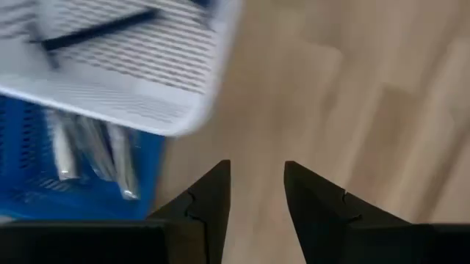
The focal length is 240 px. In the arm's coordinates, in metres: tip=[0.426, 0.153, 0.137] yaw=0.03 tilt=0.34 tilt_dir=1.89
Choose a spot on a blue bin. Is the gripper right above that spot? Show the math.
Blue bin: pixel (44, 176)
Spot straight below the gripper: (259, 151)
Gap right in the image ~ -0.212 m
Gap up in the image ~ -0.025 m
Image right, in the arm's axes = (cos(yaw), sin(yaw)) = (cos(0.03), sin(0.03)) = (1.000, 0.030)
Image up, in the arm's axes = (-sin(yaw), cos(yaw)) = (-0.030, 1.000)
Move = gap right * image right + gap up * image up = -0.212 * (1.000, 0.030) + (-0.025) * (-0.030, 1.000) = (-0.211, -0.031) m
Target = tip + move = (0.426, 0.153) + (-0.211, -0.031) = (0.215, 0.122) m
Distance to move = sqrt((-0.211)**2 + (-0.031)**2) = 0.213 m
Lined up (within 0.02 m)? 0.213 >= 0.02, so no
